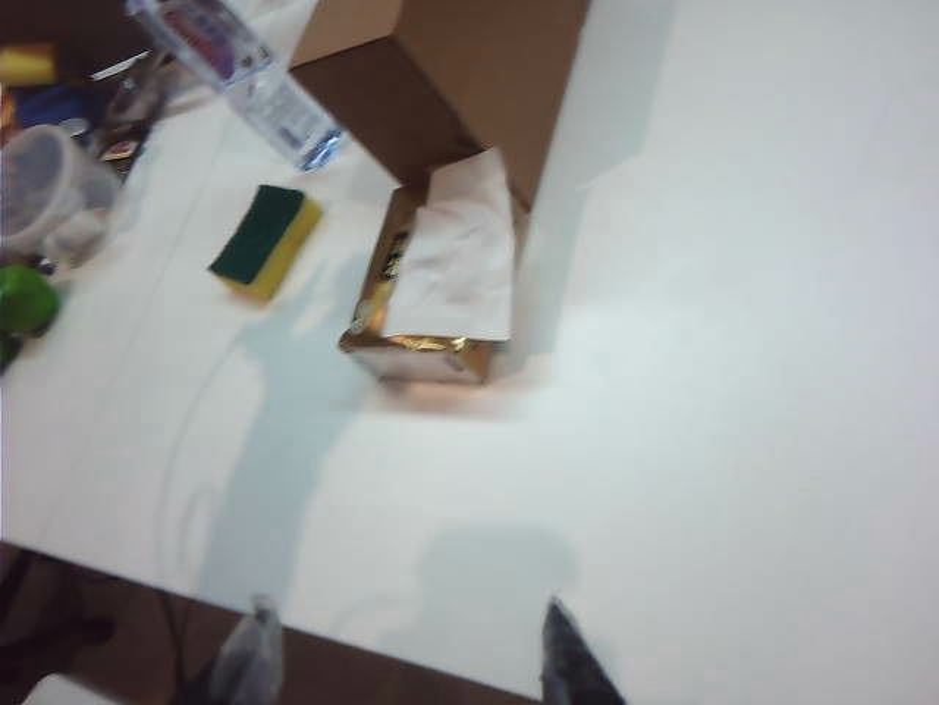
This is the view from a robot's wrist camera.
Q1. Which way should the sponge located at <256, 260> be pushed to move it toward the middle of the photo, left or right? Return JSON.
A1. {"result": "right"}

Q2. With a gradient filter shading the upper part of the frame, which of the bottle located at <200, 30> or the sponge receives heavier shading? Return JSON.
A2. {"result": "the bottle"}

